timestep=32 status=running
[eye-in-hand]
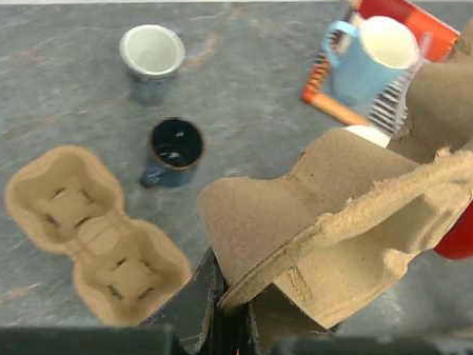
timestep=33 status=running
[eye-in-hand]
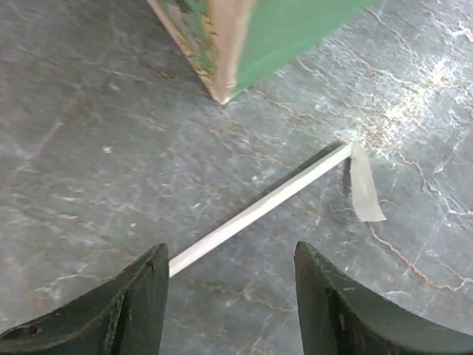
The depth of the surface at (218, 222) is 18.0 centimeters.
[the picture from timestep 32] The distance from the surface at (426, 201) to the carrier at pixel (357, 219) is 5.4 centimeters.
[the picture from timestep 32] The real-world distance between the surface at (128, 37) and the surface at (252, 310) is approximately 45.8 centimeters.
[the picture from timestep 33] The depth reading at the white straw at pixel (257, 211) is 18.0 centimeters.
